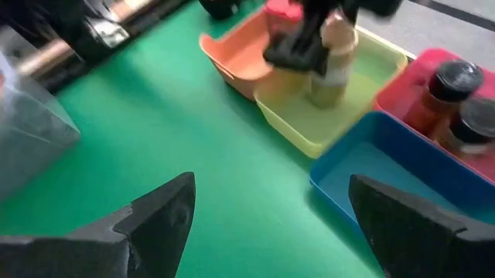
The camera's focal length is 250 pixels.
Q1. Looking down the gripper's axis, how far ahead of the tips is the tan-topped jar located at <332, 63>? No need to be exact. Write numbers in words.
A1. Nine inches.

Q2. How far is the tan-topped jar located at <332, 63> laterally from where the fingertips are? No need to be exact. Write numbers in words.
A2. Right four inches.

